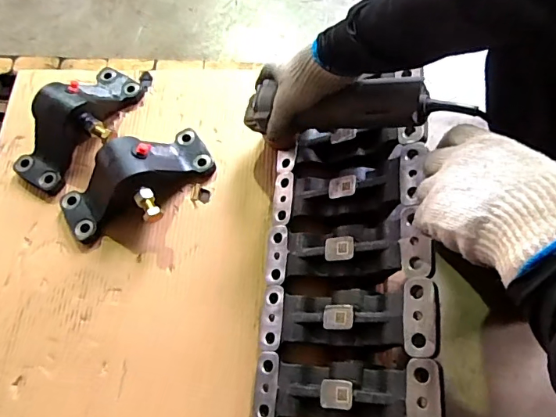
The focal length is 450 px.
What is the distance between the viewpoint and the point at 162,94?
0.739 meters

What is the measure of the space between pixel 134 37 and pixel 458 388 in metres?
0.890

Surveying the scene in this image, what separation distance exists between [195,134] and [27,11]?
0.572m

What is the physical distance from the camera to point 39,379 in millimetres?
590

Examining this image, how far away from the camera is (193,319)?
629 mm

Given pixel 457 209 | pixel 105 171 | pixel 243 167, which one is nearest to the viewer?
pixel 457 209

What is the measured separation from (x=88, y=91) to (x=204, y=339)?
418 mm

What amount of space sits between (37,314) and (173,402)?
221mm

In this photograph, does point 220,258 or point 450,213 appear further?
point 220,258

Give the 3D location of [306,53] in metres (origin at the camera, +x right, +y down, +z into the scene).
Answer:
(0.030, -0.167, 0.478)

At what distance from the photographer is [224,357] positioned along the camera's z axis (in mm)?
623

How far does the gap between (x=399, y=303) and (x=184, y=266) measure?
30.7 centimetres

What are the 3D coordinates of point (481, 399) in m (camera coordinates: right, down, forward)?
(0.303, 0.285, 0.664)

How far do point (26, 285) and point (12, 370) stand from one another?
0.111 meters

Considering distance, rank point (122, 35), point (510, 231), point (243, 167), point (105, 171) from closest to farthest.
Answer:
point (510, 231), point (105, 171), point (243, 167), point (122, 35)

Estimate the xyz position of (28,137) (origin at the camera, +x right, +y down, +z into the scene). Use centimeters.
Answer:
(-39.8, -11.4, 72.2)

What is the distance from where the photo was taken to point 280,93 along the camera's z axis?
51.8 cm

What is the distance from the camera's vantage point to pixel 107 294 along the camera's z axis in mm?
625

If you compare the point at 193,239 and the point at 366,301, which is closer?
the point at 366,301

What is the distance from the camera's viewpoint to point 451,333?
2.281ft

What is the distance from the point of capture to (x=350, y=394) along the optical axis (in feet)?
1.603

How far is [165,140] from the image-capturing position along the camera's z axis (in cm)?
70.3

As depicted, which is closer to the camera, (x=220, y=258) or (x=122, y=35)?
(x=220, y=258)
